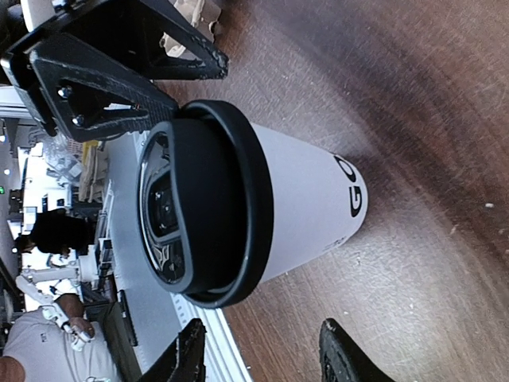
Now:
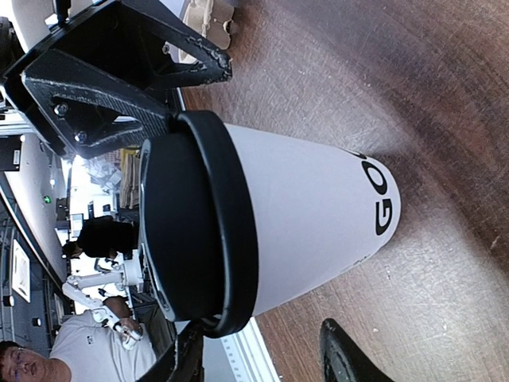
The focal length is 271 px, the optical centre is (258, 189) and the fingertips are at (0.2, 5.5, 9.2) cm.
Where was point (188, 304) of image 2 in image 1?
[207, 270]
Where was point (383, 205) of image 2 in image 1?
[355, 191]
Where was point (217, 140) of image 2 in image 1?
[241, 125]
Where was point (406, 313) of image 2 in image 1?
[375, 295]
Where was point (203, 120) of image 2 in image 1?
[222, 109]
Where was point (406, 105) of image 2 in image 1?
[380, 113]
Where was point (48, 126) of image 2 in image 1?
[46, 106]
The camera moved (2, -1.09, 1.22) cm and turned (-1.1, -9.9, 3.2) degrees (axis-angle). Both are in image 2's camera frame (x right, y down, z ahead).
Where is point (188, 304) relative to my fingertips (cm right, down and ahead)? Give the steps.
In image 1: (207, 270)
Lens distortion: large, but it has little effect on this depth
Without the rotation = (207, 270) rotated by (1.1, 9.9, -3.2) degrees = (259, 264)
Parallax in x = 259 - 188 = 71 px
Pixels from centre = 259 - 258 = 1 px
Depth = (focal length * move right - pixels from centre * move ahead) / parallax = (271 * 2 - 1 * 1.22) / 71 = (542 - 1.22) / 71 = 540.78 / 71 = 7.6 cm
Right of the camera ~ -2.1 cm
Down from the camera ~ 3.5 cm
Offset = (right, down, depth) - fingertips = (-2.1, 3.5, 7.6) - (0.2, 5.5, 9.2) = (-2.3, -2.0, -1.6) cm
Would the fingertips close on that exact spot? no
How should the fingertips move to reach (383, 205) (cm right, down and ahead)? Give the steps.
In image 1: (355, 191)
Lens distortion: too large to triangulate
Depth ~ 12.0 cm
Right of the camera ~ 6.0 cm
Down from the camera ~ 0.8 cm
Offset = (right, down, depth) - fingertips = (6.0, 0.8, 12.0) - (0.2, 5.5, 9.2) = (5.8, -4.7, 2.8) cm
Would the fingertips close on that exact spot? no
